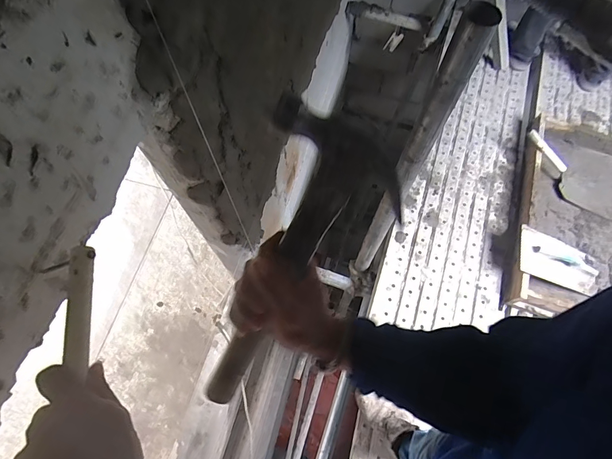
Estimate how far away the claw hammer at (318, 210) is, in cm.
32.8
